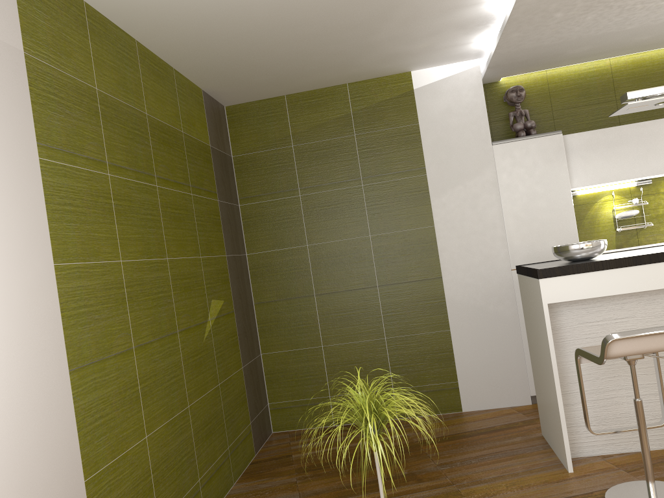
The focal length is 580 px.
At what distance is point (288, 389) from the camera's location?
4.76 meters

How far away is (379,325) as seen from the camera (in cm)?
465

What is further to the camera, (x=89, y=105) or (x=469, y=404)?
(x=469, y=404)

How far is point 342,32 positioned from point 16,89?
6.74ft

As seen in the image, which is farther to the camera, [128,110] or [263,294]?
[263,294]

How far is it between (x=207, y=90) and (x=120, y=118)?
59.5 inches

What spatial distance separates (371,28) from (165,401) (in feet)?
8.25

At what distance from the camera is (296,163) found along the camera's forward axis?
4740 mm

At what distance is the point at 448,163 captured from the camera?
4.58 meters

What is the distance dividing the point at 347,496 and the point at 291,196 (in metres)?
2.39

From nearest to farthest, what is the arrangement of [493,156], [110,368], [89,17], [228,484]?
[110,368]
[89,17]
[228,484]
[493,156]

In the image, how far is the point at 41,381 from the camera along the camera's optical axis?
2.04 m

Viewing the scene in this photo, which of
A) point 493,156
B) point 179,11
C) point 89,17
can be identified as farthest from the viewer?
point 493,156

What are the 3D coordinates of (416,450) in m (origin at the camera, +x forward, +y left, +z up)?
(3.86, -0.57, -1.36)

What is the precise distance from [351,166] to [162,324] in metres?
2.22

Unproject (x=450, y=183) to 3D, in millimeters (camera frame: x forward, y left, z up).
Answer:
(4573, -946, 523)

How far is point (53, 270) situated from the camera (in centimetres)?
220

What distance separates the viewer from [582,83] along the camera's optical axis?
488 centimetres

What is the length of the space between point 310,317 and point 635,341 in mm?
2665

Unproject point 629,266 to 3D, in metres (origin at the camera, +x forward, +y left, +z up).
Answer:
(3.13, -1.62, -0.10)

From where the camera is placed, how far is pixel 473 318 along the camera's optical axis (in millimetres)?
4556

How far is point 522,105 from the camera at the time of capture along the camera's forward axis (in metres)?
4.95

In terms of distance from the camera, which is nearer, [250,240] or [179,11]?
[179,11]
